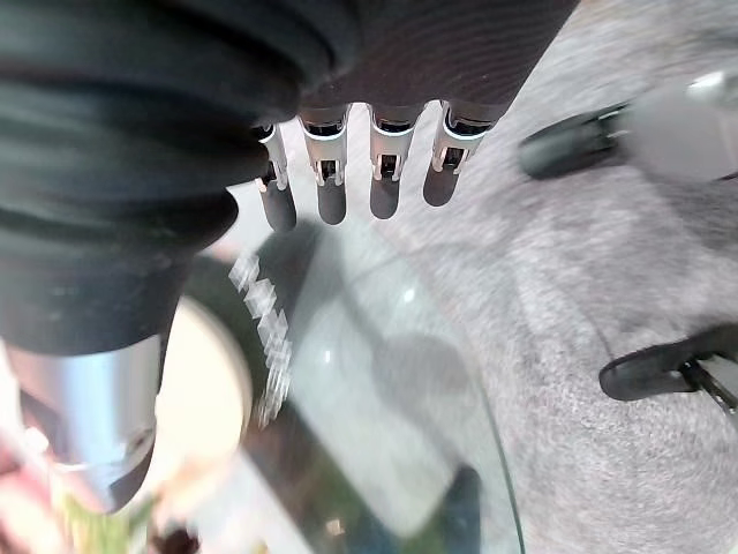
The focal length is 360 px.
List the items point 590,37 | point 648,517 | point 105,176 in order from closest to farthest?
point 105,176 → point 590,37 → point 648,517

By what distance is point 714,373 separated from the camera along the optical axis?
1.510 ft

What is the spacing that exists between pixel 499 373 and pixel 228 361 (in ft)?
1.723

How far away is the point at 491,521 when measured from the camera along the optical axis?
77.6cm

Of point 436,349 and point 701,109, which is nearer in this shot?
point 701,109

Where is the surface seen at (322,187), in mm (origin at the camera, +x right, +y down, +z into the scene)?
(-12, -47, 159)

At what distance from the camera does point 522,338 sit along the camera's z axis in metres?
0.641

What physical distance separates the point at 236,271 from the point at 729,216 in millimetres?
651

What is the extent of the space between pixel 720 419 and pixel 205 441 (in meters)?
0.759

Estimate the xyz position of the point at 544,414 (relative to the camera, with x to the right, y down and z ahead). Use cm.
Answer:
(35.4, 21.7, 66.7)

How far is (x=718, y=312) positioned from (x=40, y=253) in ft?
2.473

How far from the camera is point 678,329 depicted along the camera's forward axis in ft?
1.814

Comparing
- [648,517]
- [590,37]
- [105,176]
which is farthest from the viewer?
[648,517]

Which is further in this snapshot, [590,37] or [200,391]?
[590,37]

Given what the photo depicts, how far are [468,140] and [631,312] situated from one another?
59.5cm

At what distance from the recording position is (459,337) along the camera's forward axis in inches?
26.95

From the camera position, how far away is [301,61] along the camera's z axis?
0.057m

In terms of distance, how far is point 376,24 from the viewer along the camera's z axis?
0.198ft

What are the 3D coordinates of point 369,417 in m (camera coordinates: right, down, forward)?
(0.042, 0.270, 0.813)

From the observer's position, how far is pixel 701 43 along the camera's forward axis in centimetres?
45.4

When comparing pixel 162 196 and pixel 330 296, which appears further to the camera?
pixel 330 296

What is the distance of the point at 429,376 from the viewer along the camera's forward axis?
734 millimetres

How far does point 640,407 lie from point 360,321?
50.3 centimetres
